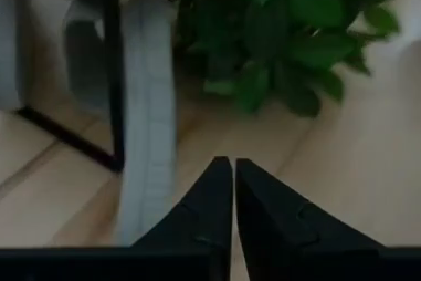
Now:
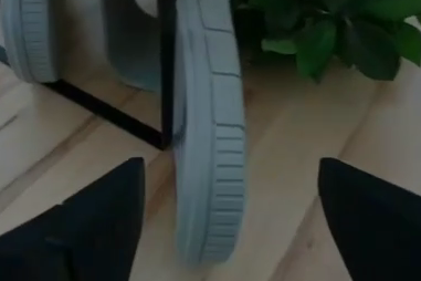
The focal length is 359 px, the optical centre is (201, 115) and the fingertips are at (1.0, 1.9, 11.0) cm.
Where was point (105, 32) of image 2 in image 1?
[68, 68]
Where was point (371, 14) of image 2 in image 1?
[298, 62]
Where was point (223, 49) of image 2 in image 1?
[161, 98]
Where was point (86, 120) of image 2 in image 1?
[50, 144]
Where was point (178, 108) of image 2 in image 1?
[125, 144]
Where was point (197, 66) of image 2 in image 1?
[137, 114]
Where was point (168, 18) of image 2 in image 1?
[117, 70]
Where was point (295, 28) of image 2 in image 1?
[235, 69]
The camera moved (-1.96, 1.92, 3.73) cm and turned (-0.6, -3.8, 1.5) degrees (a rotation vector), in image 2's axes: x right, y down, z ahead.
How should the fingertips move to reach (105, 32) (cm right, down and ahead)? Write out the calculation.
Same point in image 1: (68, 68)
Lens distortion: small
Without the rotation = (68, 68) rotated by (0.6, 3.8, -1.5) degrees = (93, 68)
Parallax in y = 68 - 32 = 36 px
Pixels from centre = 68 - 115 = -47 px
Depth = (focal length × move down - pixels from centre × move ahead) / parallax = (359 × 1.92 - (-47) × 3.73) / 36 = (689.28 - (-175.31)) / 36 = 864.59 / 36 = 24.0 cm
Right of the camera = (x - centre x) × depth / focal length = (105 - 201) × 24.0 / 359 = -6.4 cm
Down from the camera = (y - centre y) × depth / focal length = (32 - 115) × 24.0 / 359 = -5.5 cm
Offset = (right, down, depth) - fingertips = (-6.4, -5.5, 24.0) - (1.0, 1.9, 11.0) = (-7.4, -7.4, 13.0) cm
If I closed now, would that point be between the fingertips? no
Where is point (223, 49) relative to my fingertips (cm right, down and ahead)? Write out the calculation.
Same point in image 1: (161, 98)
Lens distortion: small
Without the rotation = (161, 98) rotated by (0.6, 3.8, -1.5) degrees = (184, 95)
Parallax in y = 95 - 49 = 46 px
Pixels from centre = 95 - 115 = -20 px
Depth = (focal length × move down - pixels from centre × move ahead) / parallax = (359 × 1.92 - (-20) × 3.73) / 46 = (689.28 - (-74.6)) / 46 = 763.88 / 46 = 16.6 cm
Right of the camera = (x - centre x) × depth / focal length = (223 - 201) × 16.6 / 359 = 1.0 cm
Down from the camera = (y - centre y) × depth / focal length = (49 - 115) × 16.6 / 359 = -3.1 cm
Offset = (right, down, depth) - fingertips = (1.0, -3.1, 16.6) - (1.0, 1.9, 11.0) = (0.0, -5.0, 5.6) cm
If I closed now, would that point be between the fingertips? no
